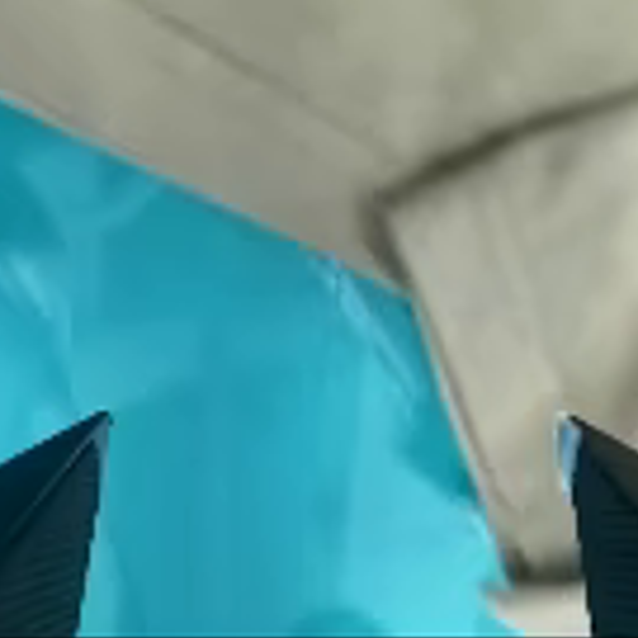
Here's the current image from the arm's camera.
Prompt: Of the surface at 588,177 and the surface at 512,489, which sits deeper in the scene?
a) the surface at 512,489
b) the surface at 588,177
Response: a

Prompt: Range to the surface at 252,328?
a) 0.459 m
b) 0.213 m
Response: b

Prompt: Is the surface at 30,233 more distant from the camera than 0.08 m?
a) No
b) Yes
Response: b

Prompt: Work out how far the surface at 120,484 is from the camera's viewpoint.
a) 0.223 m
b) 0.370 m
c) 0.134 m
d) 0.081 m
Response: a

